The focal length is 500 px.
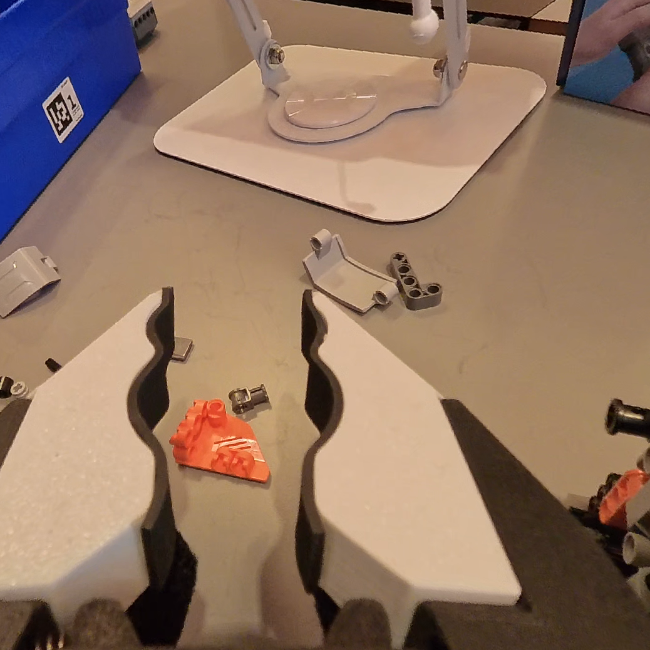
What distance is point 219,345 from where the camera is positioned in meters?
0.231

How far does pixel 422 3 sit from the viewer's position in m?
0.192

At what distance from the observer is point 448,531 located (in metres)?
0.073

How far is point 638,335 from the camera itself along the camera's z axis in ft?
0.721

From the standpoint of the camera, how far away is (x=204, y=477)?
18.8cm

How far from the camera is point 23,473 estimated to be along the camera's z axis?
6.9 cm

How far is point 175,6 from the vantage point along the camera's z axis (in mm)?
561
